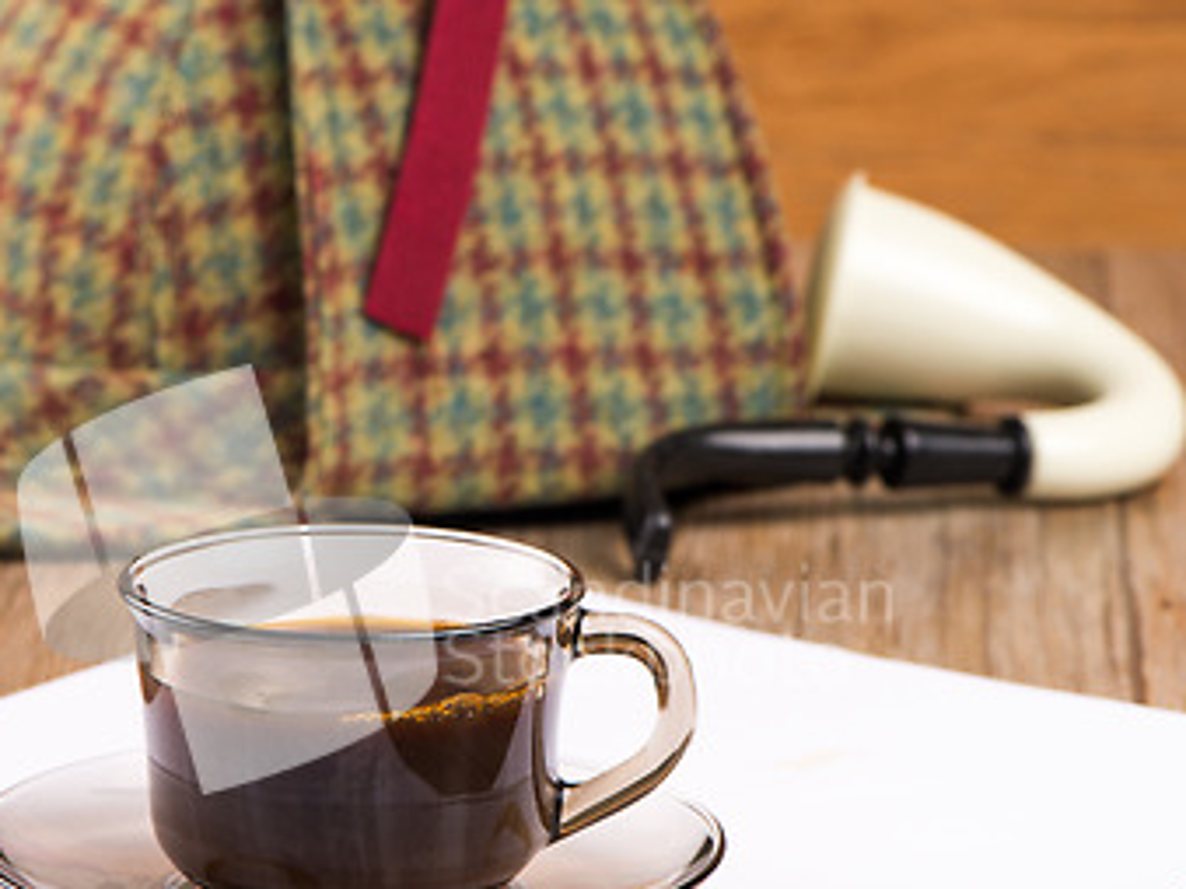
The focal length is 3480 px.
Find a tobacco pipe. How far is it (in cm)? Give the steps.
Position in the image: (949, 358)
Edges: (634, 463), (1152, 351)
Size in pixels = sqrt((1152 - 634)^2 + (463 - 351)^2) = 530 px
Actual size ≈ 15.6 cm
Depth = focal length * actual size / size in pixels = 3480 * 15.6 / 530 = 102.4 cm
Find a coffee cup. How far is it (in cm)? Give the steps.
Position in the image: (372, 722)
Edges: (148, 722), (694, 708)
Size in pixels = sqrt((694 - 148)^2 + (722 - 708)^2) = 546 px
Actual size ≈ 9.6 cm
Depth = focal length * actual size / size in pixels = 3480 * 9.6 / 546 = 61.2 cm
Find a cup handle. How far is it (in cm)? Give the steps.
Position in the image: (662, 736)
Edges: (606, 817), (652, 624)
Size in pixels = sqrt((652 - 606)^2 + (817 - 624)^2) = 198 px
Actual size ≈ 3.7 cm
Depth = focal length * actual size / size in pixels = 3480 * 3.7 / 198 = 65.0 cm
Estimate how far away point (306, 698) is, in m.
0.606
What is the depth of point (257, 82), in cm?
93.7
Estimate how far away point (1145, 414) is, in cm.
101.1
